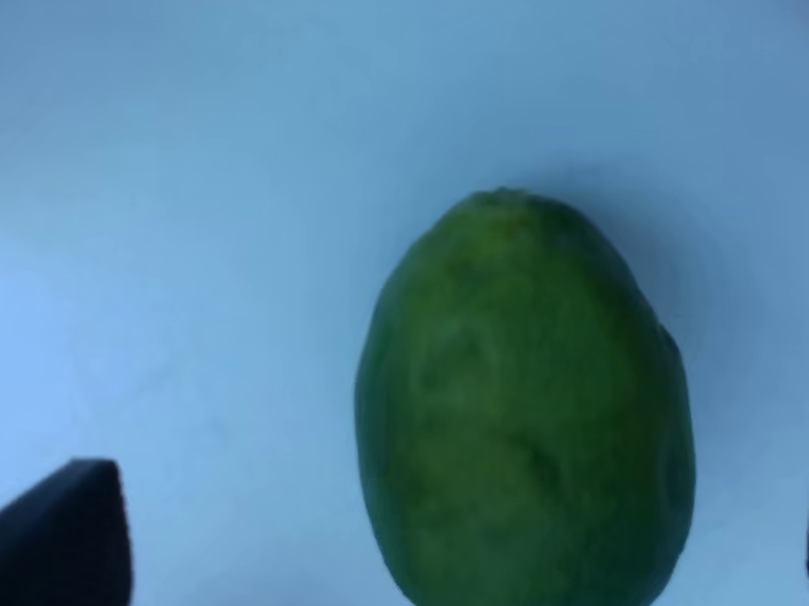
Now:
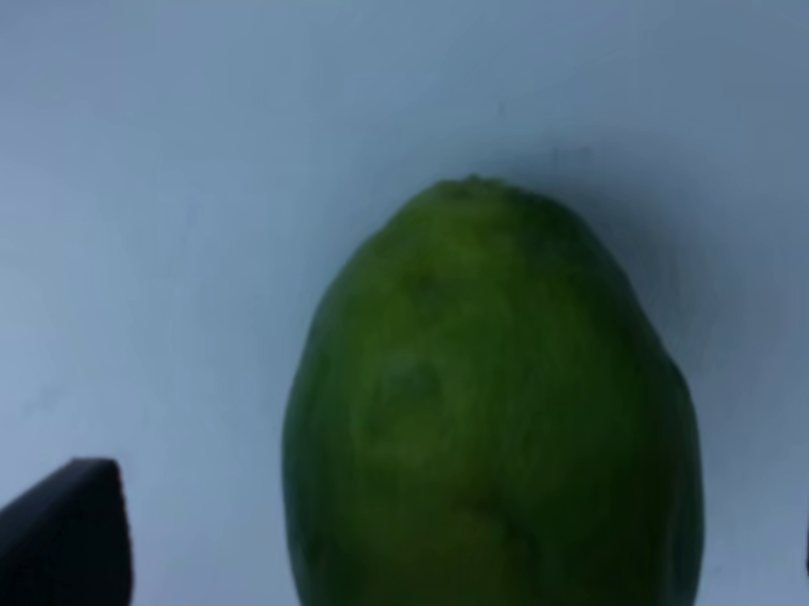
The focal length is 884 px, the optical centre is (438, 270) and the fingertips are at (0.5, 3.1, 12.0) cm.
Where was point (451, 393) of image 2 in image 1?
[486, 351]
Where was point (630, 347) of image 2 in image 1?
[624, 311]
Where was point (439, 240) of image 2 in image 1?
[474, 236]
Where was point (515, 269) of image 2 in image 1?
[535, 257]
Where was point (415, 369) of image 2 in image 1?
[458, 334]
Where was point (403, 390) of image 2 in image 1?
[450, 350]
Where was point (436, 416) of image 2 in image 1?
[475, 368]
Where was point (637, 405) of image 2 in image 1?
[629, 354]
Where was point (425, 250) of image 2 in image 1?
[464, 244]
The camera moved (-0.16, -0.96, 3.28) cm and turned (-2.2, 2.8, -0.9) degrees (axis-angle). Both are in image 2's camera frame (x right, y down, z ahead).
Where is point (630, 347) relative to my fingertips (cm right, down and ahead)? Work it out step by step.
In image 1: (624, 311)
Lens distortion: small
Without the rotation = (624, 311) rotated by (2.2, -2.8, 0.9) degrees = (579, 279)
Disparity in y = 279 − 347 = -68 px
Pixels from centre = 279 − 270 = 9 px
Depth = (focal length × move down − pixels from centre × move ahead) / disparity = (884 × (-0.96) − 9 × 3.28) / (-68) = (-848.64 − 29.52) / (-68) = -878.16 / (-68) = 12.9 cm
Right of the camera = (x − centre x) × depth / focal length = (630 − 438) × 12.9 / 884 = 2.8 cm
Down from the camera = (y − centre y) × depth / focal length = (347 − 270) × 12.9 / 884 = 1.1 cm
From the fingertips = (right, down, depth) − fingertips = (2.8, 1.1, 12.9) − (0.5, 3.1, 12.0) = (2.3, -2.0, 0.9) cm
Between the fingers? no
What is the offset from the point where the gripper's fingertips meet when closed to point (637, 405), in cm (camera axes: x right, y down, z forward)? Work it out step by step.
In image 1: (629, 354)
Lens distortion: small
Without the rotation = (629, 354) rotated by (2.2, -2.8, 0.9) degrees = (583, 322)
Disparity in y = 322 − 405 = -83 px
Pixels from centre = 322 − 270 = 52 px
Depth = (focal length × move down − pixels from centre × move ahead) / disparity = (884 × (-0.96) − 52 × 3.28) / (-83) = (-848.64 − 170.56) / (-83) = -1019.2 / (-83) = 12.3 cm
Right of the camera = (x − centre x) × depth / focal length = (637 − 438) × 12.3 / 884 = 2.8 cm
Down from the camera = (y − centre y) × depth / focal length = (405 − 270) × 12.3 / 884 = 1.9 cm
From the fingertips = (right, down, depth) − fingertips = (2.8, 1.9, 12.3) − (0.5, 3.1, 12.0) = (2.3, -1.2, 0.3) cm
Between the fingers? maybe
